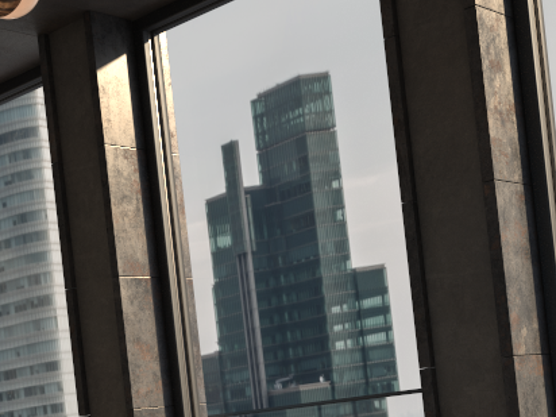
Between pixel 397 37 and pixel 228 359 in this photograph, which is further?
pixel 228 359

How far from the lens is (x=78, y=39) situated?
5677 mm

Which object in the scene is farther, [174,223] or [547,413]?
[174,223]

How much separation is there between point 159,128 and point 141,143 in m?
0.11

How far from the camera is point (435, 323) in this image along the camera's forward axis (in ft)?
14.2

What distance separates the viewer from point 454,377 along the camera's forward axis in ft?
14.0

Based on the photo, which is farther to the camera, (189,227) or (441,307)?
(189,227)

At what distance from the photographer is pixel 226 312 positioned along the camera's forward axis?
5.34 m

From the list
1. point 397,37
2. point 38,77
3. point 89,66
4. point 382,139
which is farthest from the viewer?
point 38,77

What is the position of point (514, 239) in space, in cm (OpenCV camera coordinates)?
(82, 11, 422)

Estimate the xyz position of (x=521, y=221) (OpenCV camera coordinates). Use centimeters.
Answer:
(85, 5, 428)

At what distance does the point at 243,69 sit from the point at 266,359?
1257mm

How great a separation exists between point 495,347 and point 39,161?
297 cm

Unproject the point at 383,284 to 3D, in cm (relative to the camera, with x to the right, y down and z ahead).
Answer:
(42, 30, 480)

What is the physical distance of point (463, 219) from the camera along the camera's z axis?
4.29 meters

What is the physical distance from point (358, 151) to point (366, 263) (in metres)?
0.45

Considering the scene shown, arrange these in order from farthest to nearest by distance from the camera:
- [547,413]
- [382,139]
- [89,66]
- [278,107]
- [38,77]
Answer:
[38,77], [89,66], [278,107], [382,139], [547,413]

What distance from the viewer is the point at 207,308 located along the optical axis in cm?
542

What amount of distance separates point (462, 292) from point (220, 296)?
1435 mm

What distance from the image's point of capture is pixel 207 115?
18.0 ft

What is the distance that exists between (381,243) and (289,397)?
788 mm

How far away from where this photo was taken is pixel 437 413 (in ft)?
14.0

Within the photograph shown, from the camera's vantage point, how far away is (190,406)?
5446mm
